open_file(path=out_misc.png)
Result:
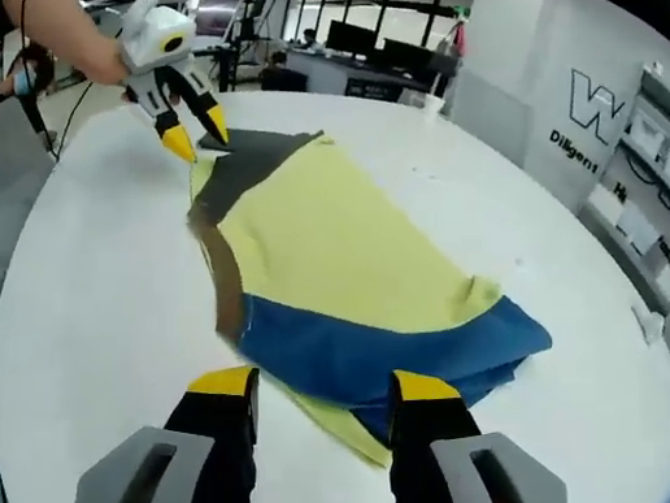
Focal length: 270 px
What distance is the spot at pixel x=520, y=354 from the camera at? The spot at pixel x=520, y=354 has a depth from the camera of 17.5 centimetres.
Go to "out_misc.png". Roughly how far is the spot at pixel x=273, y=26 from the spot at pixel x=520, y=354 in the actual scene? The Euclidean distance from the spot at pixel x=273, y=26 to the spot at pixel x=520, y=354 measures 651.5 centimetres.
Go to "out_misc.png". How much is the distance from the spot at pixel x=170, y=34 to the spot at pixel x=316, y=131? Measured in 3D, the distance from the spot at pixel x=170, y=34 to the spot at pixel x=316, y=131 is 32.9 centimetres.
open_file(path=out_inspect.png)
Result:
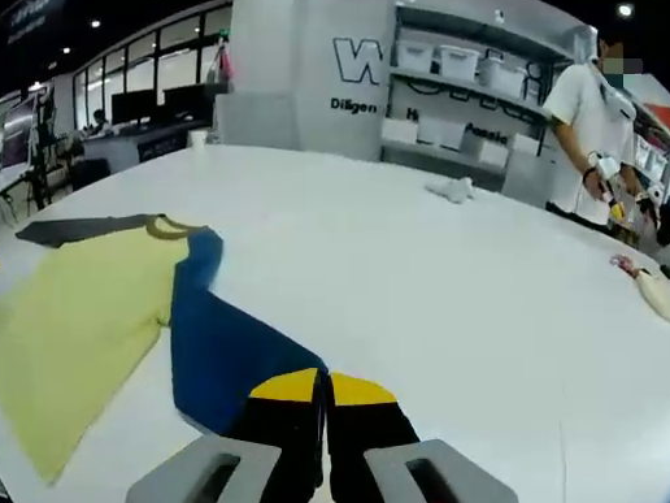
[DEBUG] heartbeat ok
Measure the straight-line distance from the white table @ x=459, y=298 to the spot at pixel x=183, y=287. As the crow flies, the white table @ x=459, y=298 to the spot at pixel x=183, y=287 is 35.4 centimetres.
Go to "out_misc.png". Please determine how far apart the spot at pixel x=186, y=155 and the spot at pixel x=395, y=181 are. Between the spot at pixel x=186, y=155 and the spot at pixel x=395, y=181, the distance is 28.6 centimetres.
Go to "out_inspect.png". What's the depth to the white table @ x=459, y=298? In camera coordinates, the white table @ x=459, y=298 has a depth of 35.3 centimetres.
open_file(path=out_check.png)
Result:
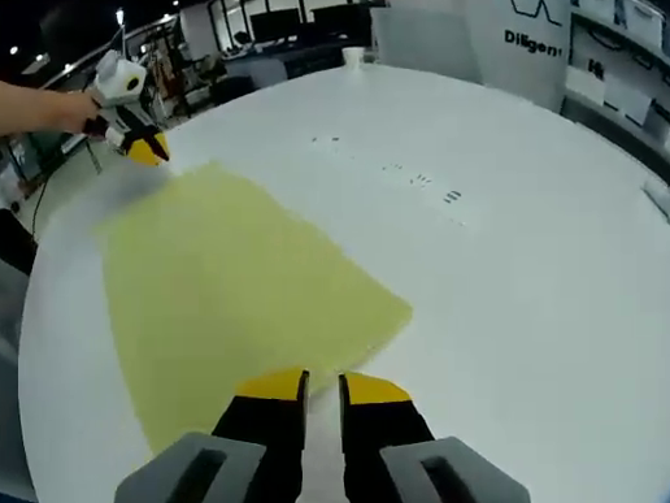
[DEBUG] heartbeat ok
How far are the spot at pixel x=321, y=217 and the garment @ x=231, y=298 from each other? The direct distance between the spot at pixel x=321, y=217 and the garment @ x=231, y=298 works out to 11.9 centimetres.
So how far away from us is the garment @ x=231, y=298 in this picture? Seen from the camera, the garment @ x=231, y=298 lies at a depth of 20.8 centimetres.
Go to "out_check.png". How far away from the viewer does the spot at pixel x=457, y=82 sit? The spot at pixel x=457, y=82 has a depth from the camera of 63.4 centimetres.
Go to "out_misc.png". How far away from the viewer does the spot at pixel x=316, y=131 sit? The depth of the spot at pixel x=316, y=131 is 47.5 centimetres.
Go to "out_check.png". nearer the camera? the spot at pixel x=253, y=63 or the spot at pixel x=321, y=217 In the depth comparison of the spot at pixel x=253, y=63 and the spot at pixel x=321, y=217, the closer one is the spot at pixel x=321, y=217.
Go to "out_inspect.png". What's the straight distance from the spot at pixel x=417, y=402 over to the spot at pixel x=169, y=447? The spot at pixel x=169, y=447 lies at a distance from the spot at pixel x=417, y=402 of about 21.7 centimetres.
